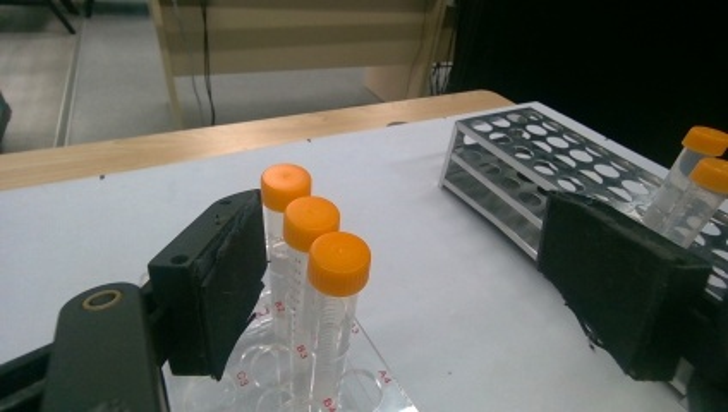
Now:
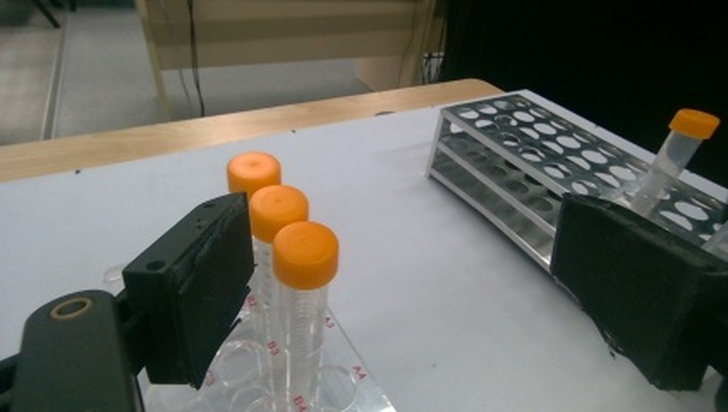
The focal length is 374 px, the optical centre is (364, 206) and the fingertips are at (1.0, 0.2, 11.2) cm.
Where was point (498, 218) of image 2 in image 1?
[510, 229]
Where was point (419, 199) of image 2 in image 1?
[433, 210]
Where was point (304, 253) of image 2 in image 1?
[340, 262]
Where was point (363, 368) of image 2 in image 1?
[388, 372]
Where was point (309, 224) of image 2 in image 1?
[342, 234]
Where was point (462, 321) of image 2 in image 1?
[477, 330]
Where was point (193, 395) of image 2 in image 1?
[222, 396]
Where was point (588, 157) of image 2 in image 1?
[600, 170]
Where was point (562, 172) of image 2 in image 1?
[575, 185]
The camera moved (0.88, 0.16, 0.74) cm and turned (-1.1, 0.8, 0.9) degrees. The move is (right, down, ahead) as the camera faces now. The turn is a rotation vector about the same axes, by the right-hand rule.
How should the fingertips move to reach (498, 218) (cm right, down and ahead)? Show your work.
In image 1: (510, 229)
Lens distortion: small
With the camera's turn undone = (510, 229) rotated by (1.1, -0.8, -0.9) degrees = (504, 219)
Disparity in x = 504 - 498 = 6 px, too small to triangulate
Depth by eye ≈ 30.1 cm
Right of the camera = (x - centre x) × depth / focal length = (498 - 364) × 30.1 / 374 = 10.8 cm
Down from the camera = (y - centre y) × depth / focal length = (218 - 206) × 30.1 / 374 = 1.0 cm
Offset = (right, down, depth) - fingertips = (10.8, 1.0, 30.1) - (1.0, 0.2, 11.2) = (9.8, 0.8, 18.9) cm
If I closed now, would that point be between the fingertips? no
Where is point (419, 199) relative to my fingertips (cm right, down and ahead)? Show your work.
In image 1: (433, 210)
Lens distortion: small
With the camera's turn undone = (433, 210) rotated by (1.1, -0.8, -0.9) degrees = (428, 202)
Disparity in x = 428 - 419 = 9 px, too small to triangulate
Depth by eye ≈ 33.9 cm
Right of the camera = (x - centre x) × depth / focal length = (419 - 364) × 33.9 / 374 = 5.0 cm
Down from the camera = (y - centre y) × depth / focal length = (199 - 206) × 33.9 / 374 = -0.6 cm
Offset = (right, down, depth) - fingertips = (5.0, -0.6, 33.9) - (1.0, 0.2, 11.2) = (4.0, -0.8, 22.7) cm
If I closed now, would that point be between the fingertips? no
